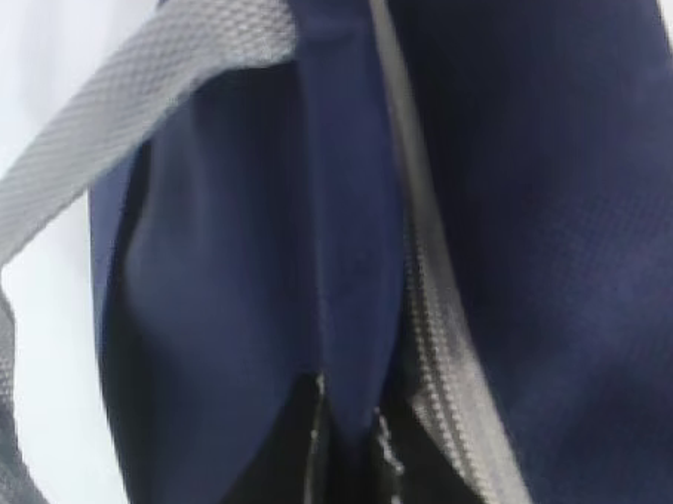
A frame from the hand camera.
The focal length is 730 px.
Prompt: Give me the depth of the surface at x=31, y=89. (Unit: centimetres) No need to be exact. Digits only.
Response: 33

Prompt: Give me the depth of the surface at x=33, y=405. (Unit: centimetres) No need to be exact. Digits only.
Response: 31

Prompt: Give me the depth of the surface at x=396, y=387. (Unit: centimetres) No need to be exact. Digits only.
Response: 11

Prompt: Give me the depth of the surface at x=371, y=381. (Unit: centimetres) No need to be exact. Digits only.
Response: 11

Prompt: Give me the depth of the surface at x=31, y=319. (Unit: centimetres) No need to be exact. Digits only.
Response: 32

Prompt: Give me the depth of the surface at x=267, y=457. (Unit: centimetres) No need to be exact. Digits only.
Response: 9

